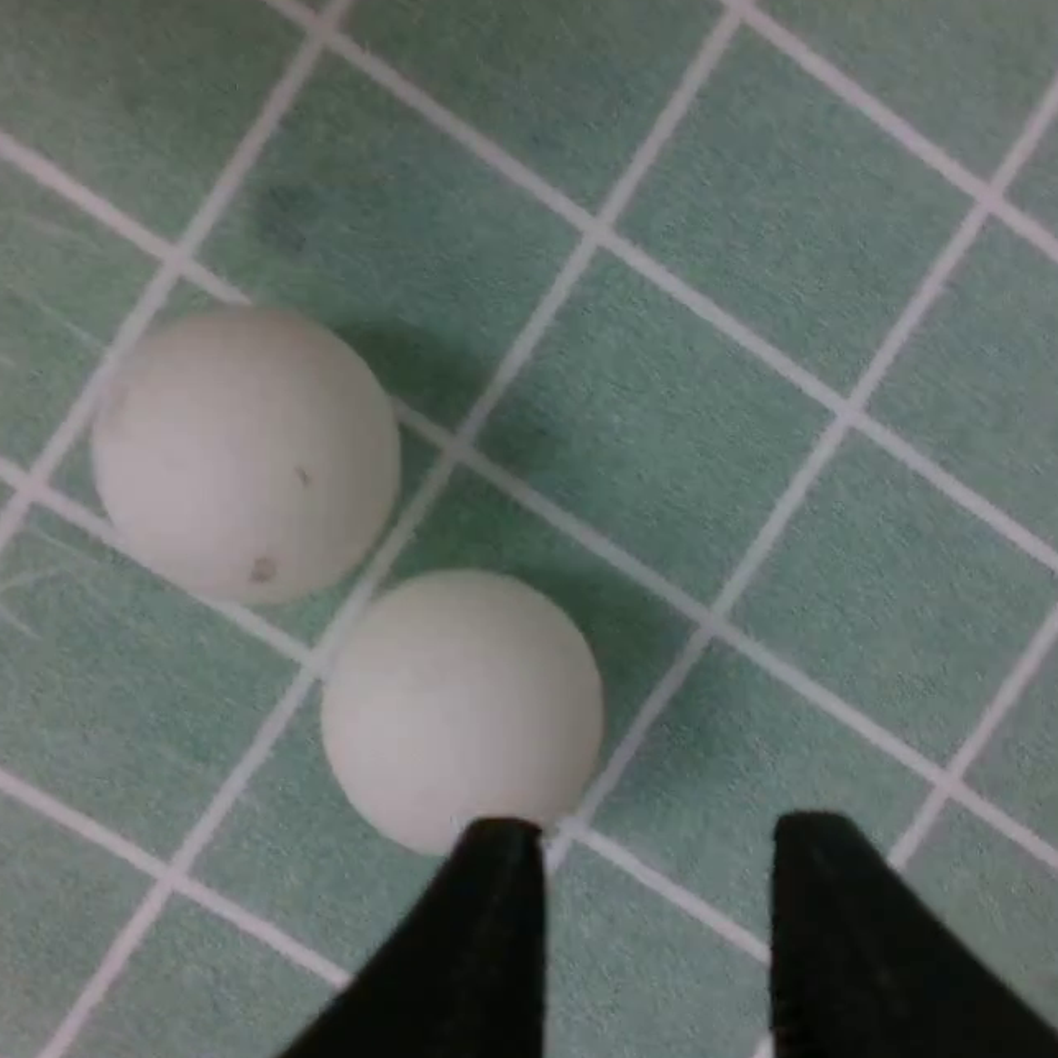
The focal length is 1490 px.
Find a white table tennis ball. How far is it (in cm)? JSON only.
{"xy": [460, 708], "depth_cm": 19.6}
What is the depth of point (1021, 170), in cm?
23.4
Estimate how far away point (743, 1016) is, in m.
0.245
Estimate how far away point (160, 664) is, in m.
0.225
